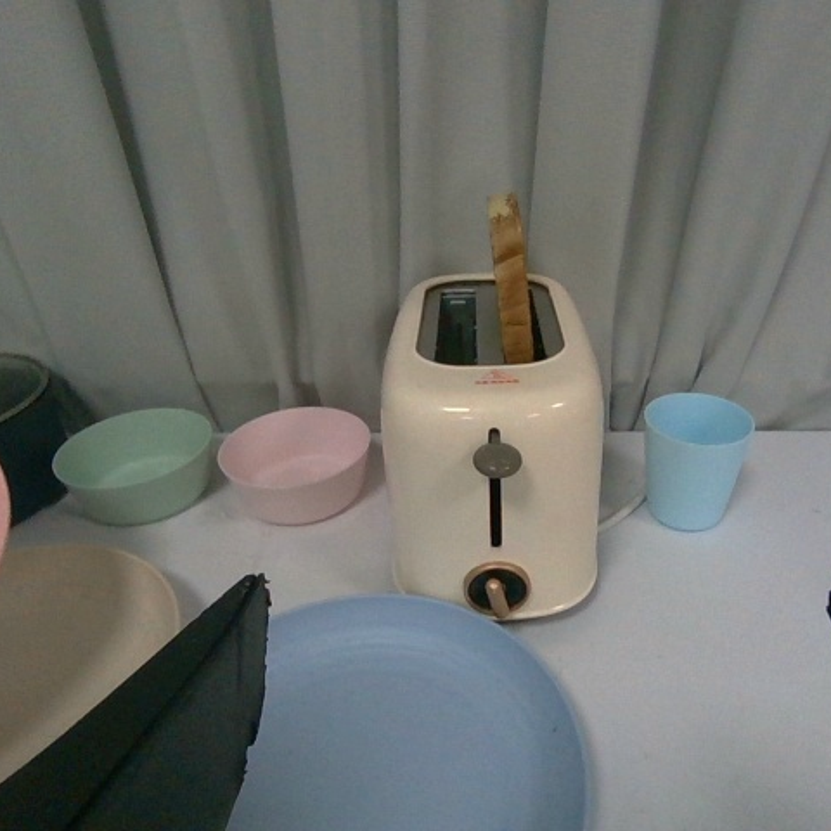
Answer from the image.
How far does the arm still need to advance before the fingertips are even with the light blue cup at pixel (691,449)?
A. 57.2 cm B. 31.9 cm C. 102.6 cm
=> B. 31.9 cm
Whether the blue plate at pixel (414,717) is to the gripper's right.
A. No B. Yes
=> A. No
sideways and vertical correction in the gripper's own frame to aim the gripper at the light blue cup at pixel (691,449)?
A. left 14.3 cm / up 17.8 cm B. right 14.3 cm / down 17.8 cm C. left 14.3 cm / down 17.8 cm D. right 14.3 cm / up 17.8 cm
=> B. right 14.3 cm / down 17.8 cm
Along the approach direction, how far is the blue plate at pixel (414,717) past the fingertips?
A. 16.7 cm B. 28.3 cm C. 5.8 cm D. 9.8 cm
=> A. 16.7 cm
